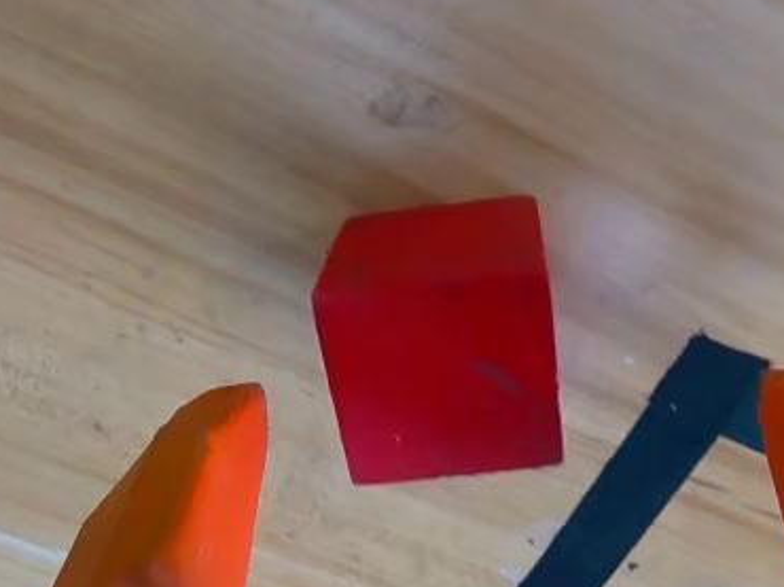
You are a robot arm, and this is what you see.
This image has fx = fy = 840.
For this image, determine the depth of the red cube. -> Estimated at 13.7cm.
Is the red cube small enough across to fit a 2.1cm opening? -> No
